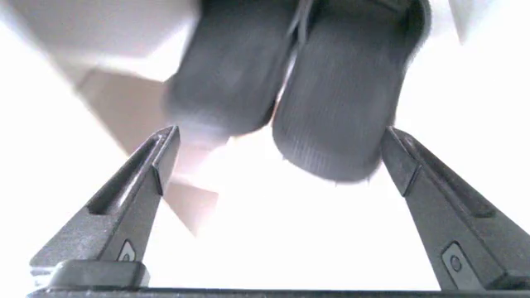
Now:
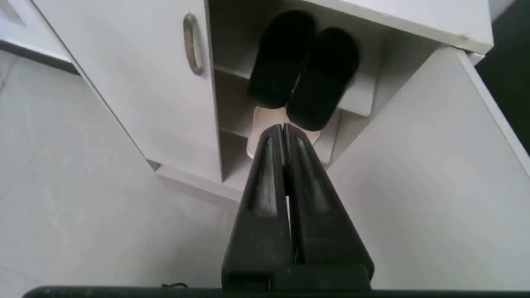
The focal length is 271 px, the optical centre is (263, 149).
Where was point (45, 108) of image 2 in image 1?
out of view
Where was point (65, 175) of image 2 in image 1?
out of view
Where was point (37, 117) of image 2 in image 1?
out of view
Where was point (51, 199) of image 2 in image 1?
out of view
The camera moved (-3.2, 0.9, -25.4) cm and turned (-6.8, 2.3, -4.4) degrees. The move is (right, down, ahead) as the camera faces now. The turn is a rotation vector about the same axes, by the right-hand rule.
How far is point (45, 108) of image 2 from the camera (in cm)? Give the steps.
Match in image 1: out of view, so can't triangulate
Depth: about 102.0 cm
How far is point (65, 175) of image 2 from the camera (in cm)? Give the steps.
Match in image 1: out of view, so can't triangulate
Depth: about 95.0 cm
